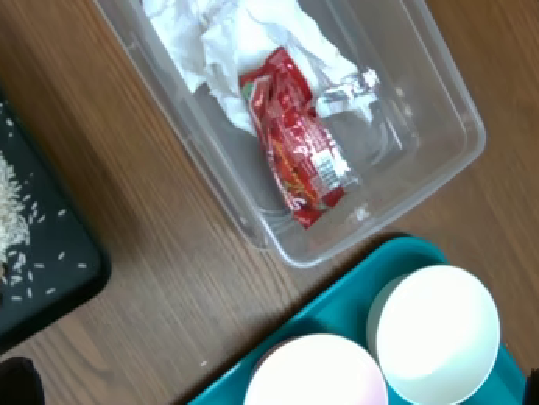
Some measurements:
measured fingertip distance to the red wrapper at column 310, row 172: 12.8in
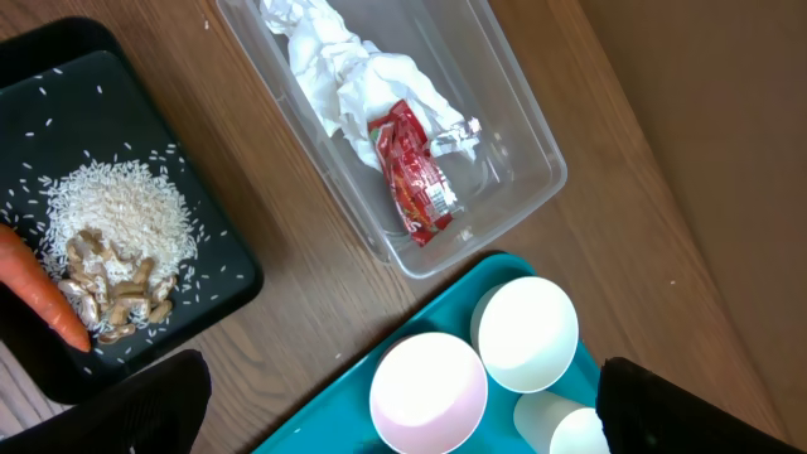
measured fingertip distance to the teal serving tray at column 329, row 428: 14.4in
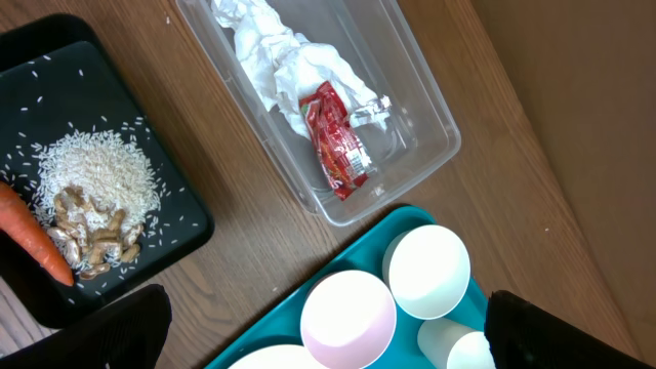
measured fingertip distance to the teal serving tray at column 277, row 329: 14.0in
